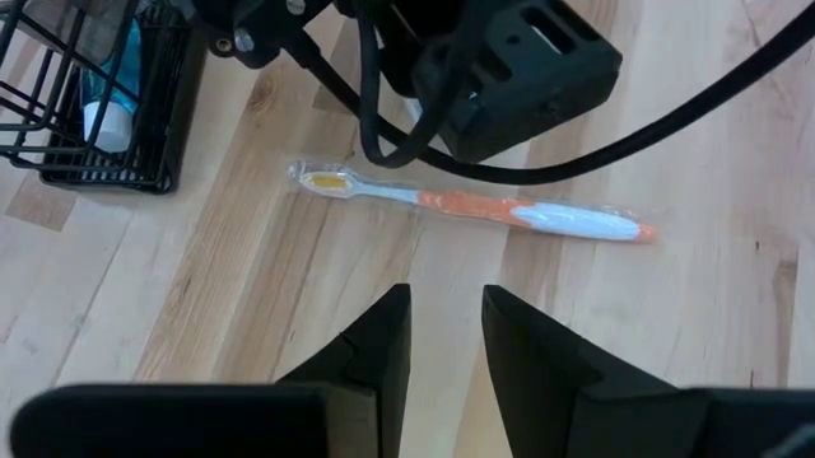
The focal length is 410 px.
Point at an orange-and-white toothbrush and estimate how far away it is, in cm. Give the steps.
Position in the image: (333, 180)
Edge pixels: (291, 173), (655, 234)
Apparent size = sqrt((655 - 291)^2 + (234 - 173)^2) = 369 px
Actual size ≈ 19.8 cm
Distance = focal length * actual size / apparent size = 410 * 19.8 / 369 = 22.0 cm
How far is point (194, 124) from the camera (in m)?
0.260
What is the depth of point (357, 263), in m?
0.222
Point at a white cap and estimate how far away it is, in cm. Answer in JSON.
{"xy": [117, 122], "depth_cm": 23.4}
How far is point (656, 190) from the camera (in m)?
0.209
